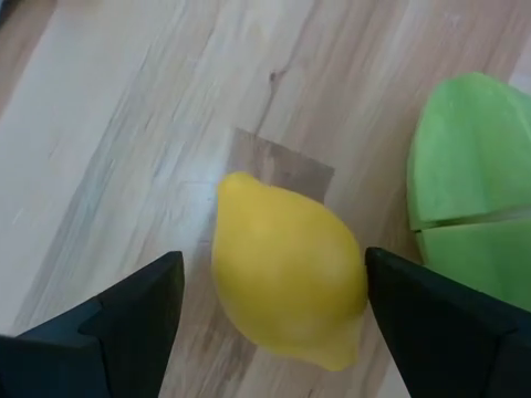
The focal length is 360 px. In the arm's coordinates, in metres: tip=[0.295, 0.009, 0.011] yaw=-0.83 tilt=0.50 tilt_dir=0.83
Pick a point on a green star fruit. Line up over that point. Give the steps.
Green star fruit: at (496, 210)
Spot straight below the gripper: (272, 265)
Error right in the picture ≈ 0.057 m
Error up in the picture ≈ 0.014 m
Picture right, in the arm's axes = (cos(yaw), sin(yaw)) = (cos(-0.83), sin(-0.83)) = (0.675, -0.738)
Picture up, in the arm's axes = (-sin(yaw), cos(yaw)) = (0.738, 0.675)
Move = error right * picture right + error up * picture up = 0.057 * (0.675, -0.738) + 0.014 * (0.738, 0.675) = (0.049, -0.033) m
Target = tip + move = (0.295, 0.009) + (0.049, -0.033) = (0.344, -0.024) m
Length of the move = sqrt(0.049^2 + (-0.033)^2) = 0.059 m
Lined up already (within 0.02 m)? 0.059 >= 0.02, so no
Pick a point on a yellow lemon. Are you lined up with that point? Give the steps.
Yellow lemon: at (290, 271)
Spot straight below the gripper: (272, 265)
Error right in the picture ≈ 0.004 m
Error up in the picture ≈ -0.001 m
Picture right, in the arm's axes = (cos(yaw), sin(yaw)) = (cos(-0.83), sin(-0.83)) = (0.675, -0.738)
Picture up, in the arm's axes = (-sin(yaw), cos(yaw)) = (0.738, 0.675)
Move = error right * picture right + error up * picture up = 0.004 * (0.675, -0.738) + (-0.001) * (0.738, 0.675) = (0.002, -0.004) m
Target = tip + move = (0.295, 0.009) + (0.002, -0.004) = (0.297, 0.005) m
Length of the move = sqrt(0.002^2 + (-0.004)^2) = 0.004 m
Lined up (within 0.02 m)? 0.004 < 0.02, so yes
